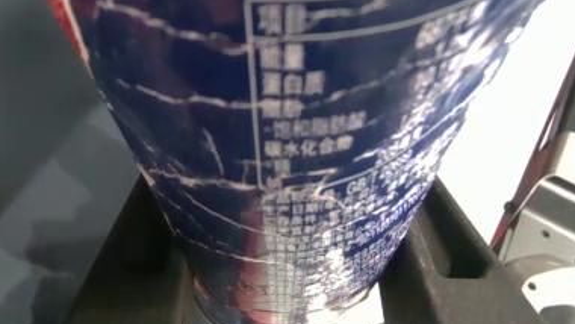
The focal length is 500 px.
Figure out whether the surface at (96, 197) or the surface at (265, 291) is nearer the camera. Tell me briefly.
I'd say the surface at (265, 291).

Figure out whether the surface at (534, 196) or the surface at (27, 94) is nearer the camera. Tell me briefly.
I'd say the surface at (27, 94).

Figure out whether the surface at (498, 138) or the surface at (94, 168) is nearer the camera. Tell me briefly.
I'd say the surface at (94, 168).

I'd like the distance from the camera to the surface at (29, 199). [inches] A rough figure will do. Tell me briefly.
It's about 9 inches away.

